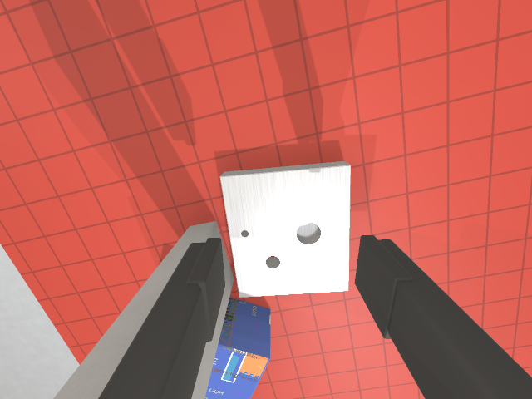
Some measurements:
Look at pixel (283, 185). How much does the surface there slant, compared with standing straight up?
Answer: 90 deg
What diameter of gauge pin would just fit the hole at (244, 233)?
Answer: 5 millimeters
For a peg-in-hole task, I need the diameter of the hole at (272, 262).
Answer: 10 millimeters
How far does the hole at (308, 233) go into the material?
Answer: 10 millimeters
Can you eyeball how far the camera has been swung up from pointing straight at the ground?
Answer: 18 deg
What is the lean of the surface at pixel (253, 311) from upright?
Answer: 0 deg
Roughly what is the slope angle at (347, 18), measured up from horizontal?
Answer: 0 deg
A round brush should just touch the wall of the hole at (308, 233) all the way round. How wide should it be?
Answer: 16 millimeters
